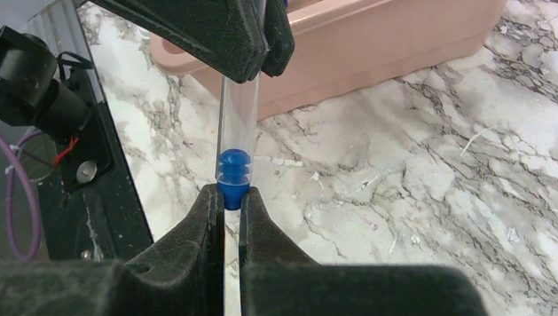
What is the depth value of the tub seen at [403, 27] in mm? No need to be exact. 295
I'm trying to tell which is farther from the camera, point [491, 74] or point [314, 24]. point [491, 74]
With point [452, 259] as zero, what's the depth of point [386, 125] in mm? No need to be exact. 58
Which is nearer in depth, point [241, 103] or point [117, 120]? point [241, 103]
